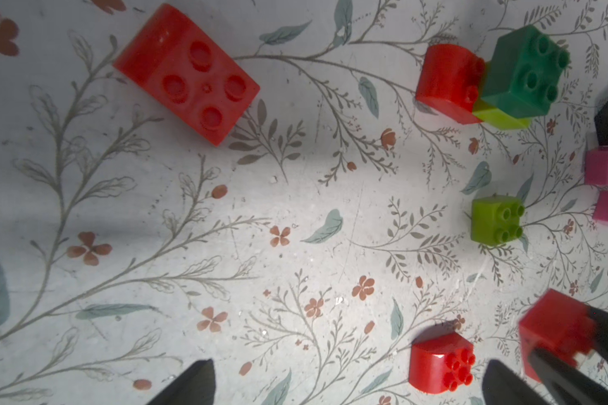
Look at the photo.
How long is it, the rounded red brick at (441,364), in mm?
Answer:
53
I want the one farther from the camera, the dark green brick at (525,72) or the rounded red brick at (441,364).
Answer:
rounded red brick
